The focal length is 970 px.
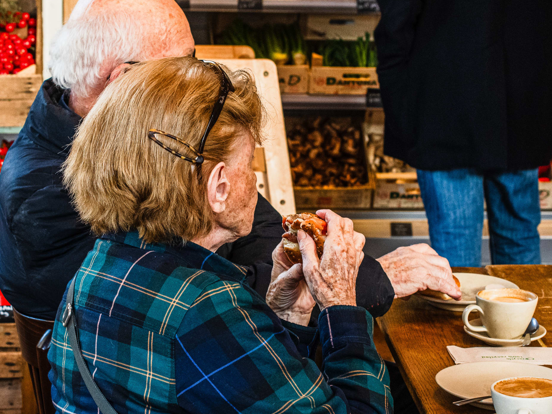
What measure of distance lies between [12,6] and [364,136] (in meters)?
2.00

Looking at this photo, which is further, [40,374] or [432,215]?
[432,215]

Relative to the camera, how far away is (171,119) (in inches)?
53.6

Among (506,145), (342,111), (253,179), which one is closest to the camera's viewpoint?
(253,179)

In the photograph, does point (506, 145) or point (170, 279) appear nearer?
point (170, 279)

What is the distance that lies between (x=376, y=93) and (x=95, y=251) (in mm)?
3325

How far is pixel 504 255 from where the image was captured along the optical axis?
11.1 ft

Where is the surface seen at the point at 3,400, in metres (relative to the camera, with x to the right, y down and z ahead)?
(-0.81, 0.57, 2.88)

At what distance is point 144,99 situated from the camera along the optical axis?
4.47ft

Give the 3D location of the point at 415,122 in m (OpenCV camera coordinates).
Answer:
(0.46, -0.28, 3.22)

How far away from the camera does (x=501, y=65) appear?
3.11 meters

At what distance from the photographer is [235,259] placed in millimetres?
2040

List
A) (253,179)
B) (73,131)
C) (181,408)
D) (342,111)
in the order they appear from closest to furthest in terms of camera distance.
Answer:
(181,408) < (253,179) < (73,131) < (342,111)

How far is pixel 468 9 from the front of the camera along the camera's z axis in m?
3.09

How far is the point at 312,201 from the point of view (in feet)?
15.2

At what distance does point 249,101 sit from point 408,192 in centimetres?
331

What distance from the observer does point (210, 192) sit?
4.62 ft

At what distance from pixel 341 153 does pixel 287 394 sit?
3.53 meters

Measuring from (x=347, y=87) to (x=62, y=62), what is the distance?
2.62 meters

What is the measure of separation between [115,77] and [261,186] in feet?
4.02

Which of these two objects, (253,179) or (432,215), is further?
(432,215)

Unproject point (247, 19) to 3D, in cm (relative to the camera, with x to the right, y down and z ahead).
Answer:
(-15, -96, 494)

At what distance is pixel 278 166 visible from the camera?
2.98m
